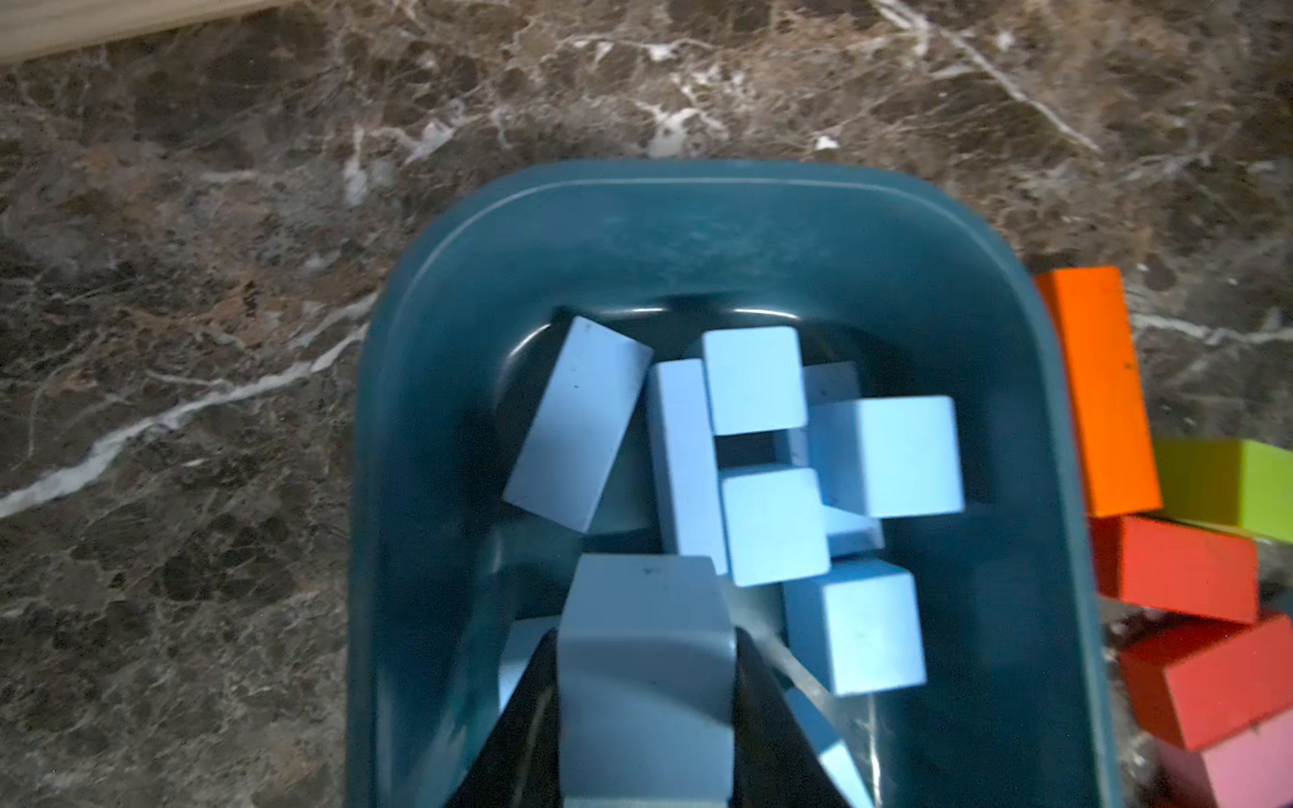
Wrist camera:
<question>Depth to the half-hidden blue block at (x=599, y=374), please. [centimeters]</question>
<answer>Roughly 15 centimeters.</answer>
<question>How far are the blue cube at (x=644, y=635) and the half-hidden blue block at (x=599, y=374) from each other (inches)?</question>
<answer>Roughly 3 inches.</answer>
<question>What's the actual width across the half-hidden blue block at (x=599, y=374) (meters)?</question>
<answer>Roughly 0.03 meters.</answer>
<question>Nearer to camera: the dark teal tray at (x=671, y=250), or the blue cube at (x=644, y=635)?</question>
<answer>The blue cube.</answer>
